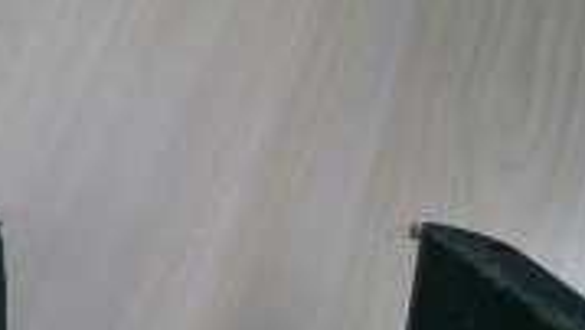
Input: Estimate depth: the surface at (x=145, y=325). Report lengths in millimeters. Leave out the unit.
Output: 177
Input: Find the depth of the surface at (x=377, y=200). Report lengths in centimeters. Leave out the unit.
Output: 20.7
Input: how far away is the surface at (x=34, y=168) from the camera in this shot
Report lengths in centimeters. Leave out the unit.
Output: 20.0
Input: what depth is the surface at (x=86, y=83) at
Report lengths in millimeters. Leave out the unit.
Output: 221
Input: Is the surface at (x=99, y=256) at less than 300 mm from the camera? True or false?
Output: True
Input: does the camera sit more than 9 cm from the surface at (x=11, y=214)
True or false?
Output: True
